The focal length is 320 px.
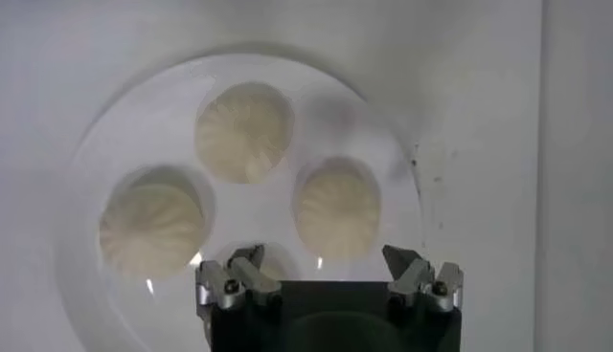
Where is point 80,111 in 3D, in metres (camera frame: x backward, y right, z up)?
(-0.279, -0.203, 0.061)

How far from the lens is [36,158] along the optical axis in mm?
273

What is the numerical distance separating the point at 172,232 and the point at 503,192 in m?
0.335

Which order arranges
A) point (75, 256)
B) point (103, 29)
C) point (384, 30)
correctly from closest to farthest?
point (75, 256), point (103, 29), point (384, 30)

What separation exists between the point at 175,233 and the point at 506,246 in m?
0.336

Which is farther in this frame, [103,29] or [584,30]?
[584,30]

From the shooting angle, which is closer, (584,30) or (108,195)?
(108,195)

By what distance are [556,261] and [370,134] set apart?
254 millimetres

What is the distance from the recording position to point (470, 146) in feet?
1.118

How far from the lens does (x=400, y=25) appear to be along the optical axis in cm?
33.0

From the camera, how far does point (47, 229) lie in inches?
10.76

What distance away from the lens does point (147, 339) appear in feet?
0.885

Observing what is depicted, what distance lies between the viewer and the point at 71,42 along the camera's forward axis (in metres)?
0.279

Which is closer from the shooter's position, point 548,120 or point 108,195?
point 108,195

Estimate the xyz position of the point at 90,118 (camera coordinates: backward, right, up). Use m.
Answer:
(-0.280, -0.195, 0.055)

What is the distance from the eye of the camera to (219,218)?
29.3 centimetres

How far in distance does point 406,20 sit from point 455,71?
7.5 centimetres

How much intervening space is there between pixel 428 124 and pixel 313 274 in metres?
0.194

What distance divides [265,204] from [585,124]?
34.3cm

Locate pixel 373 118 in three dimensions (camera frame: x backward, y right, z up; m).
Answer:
(-0.298, 0.059, 0.058)

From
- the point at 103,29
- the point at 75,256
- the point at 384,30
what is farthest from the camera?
the point at 384,30

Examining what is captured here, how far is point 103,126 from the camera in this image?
10.27 inches

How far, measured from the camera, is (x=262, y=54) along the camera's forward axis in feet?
1.004
